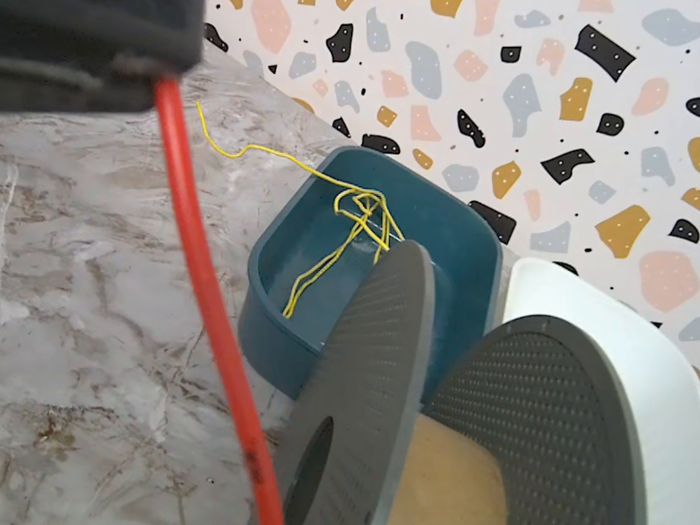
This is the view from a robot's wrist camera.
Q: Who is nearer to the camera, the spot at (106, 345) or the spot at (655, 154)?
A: spot at (106, 345)
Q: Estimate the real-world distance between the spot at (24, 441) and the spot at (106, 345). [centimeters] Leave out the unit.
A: 7.2
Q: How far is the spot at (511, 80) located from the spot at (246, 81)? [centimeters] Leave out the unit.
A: 29.0
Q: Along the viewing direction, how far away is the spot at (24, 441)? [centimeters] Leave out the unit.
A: 28.0
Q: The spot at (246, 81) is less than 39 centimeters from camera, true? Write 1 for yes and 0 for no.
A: 0
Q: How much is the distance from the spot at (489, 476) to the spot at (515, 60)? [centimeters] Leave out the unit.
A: 46.2
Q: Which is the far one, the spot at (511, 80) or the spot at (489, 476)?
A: spot at (511, 80)
